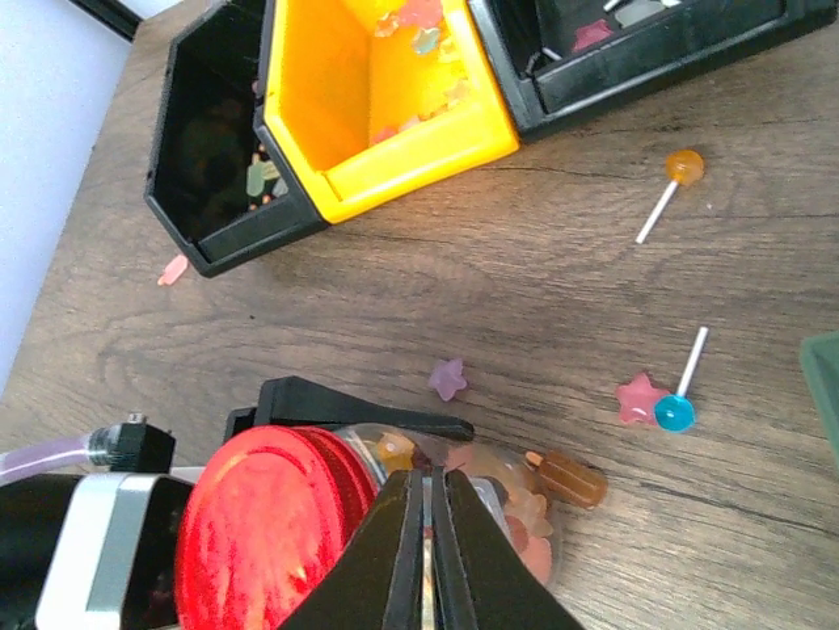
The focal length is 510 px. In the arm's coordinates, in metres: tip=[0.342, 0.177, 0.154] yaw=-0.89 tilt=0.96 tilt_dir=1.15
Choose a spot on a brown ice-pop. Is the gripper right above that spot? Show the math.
Brown ice-pop: pixel (578, 484)
Spot straight below the gripper: (425, 499)
Gap right in the picture: about -0.012 m (as if seen from straight overhead; perspective puts the point's pixel right of the landing spot)
Gap up in the picture: about 0.010 m
Picture right, in the arm's axes = (cos(yaw), sin(yaw)) = (cos(-0.89), sin(-0.89)) = (0.629, -0.777)
Picture up, in the arm's axes = (-sin(yaw), cos(yaw)) = (0.777, 0.629)
Move = gap right * picture right + gap up * picture up = -0.012 * (0.629, -0.777) + 0.010 * (0.777, 0.629) = (0.000, 0.016) m
New position = tip + move = (0.342, 0.177) + (0.000, 0.016) = (0.342, 0.193) m
Length of the move = sqrt(0.000^2 + 0.016^2) = 0.016 m
Lined up (within 0.02 m)? 0.016 < 0.02, so yes
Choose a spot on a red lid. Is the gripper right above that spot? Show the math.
Red lid: pixel (278, 504)
Spot straight below the gripper: (425, 499)
Gap right in the picture: about -0.045 m
Gap up in the picture: about -0.001 m
Picture right, in the arm's axes = (cos(yaw), sin(yaw)) = (cos(-0.89), sin(-0.89)) = (0.629, -0.777)
Picture up, in the arm's axes = (-sin(yaw), cos(yaw)) = (0.777, 0.629)
Move = gap right * picture right + gap up * picture up = -0.045 * (0.629, -0.777) + (-0.001) * (0.777, 0.629) = (-0.029, 0.034) m
New position = tip + move = (0.342, 0.177) + (-0.029, 0.034) = (0.313, 0.211) m
Length of the move = sqrt((-0.029)^2 + 0.034^2) = 0.045 m
Lined up (within 0.02 m)? 0.045 >= 0.02, so no
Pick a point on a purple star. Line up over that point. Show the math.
Purple star: pixel (447, 379)
Spot straight below the gripper: (425, 499)
Gap right in the picture: about -0.073 m (as if seen from straight overhead; perspective puts the point's pixel right of the landing spot)
Gap up in the picture: about 0.062 m
Picture right, in the arm's axes = (cos(yaw), sin(yaw)) = (cos(-0.89), sin(-0.89)) = (0.629, -0.777)
Picture up, in the arm's axes = (-sin(yaw), cos(yaw)) = (0.777, 0.629)
Move = gap right * picture right + gap up * picture up = -0.073 * (0.629, -0.777) + 0.062 * (0.777, 0.629) = (0.002, 0.096) m
New position = tip + move = (0.342, 0.177) + (0.002, 0.096) = (0.344, 0.273) m
Length of the move = sqrt(0.002^2 + 0.096^2) = 0.096 m
Lined up to begin with (within 0.02 m)? 0.096 >= 0.02, so no
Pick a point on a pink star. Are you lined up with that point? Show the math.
Pink star: pixel (639, 397)
Spot straight below the gripper: (425, 499)
Gap right in the picture: about 0.015 m
Gap up in the picture: about 0.043 m
Picture right, in the arm's axes = (cos(yaw), sin(yaw)) = (cos(-0.89), sin(-0.89)) = (0.629, -0.777)
Picture up, in the arm's axes = (-sin(yaw), cos(yaw)) = (0.777, 0.629)
Move = gap right * picture right + gap up * picture up = 0.015 * (0.629, -0.777) + 0.043 * (0.777, 0.629) = (0.043, 0.015) m
New position = tip + move = (0.342, 0.177) + (0.043, 0.015) = (0.385, 0.192) m
Length of the move = sqrt(0.043^2 + 0.015^2) = 0.046 m
Lined up (within 0.02 m)? 0.046 >= 0.02, so no
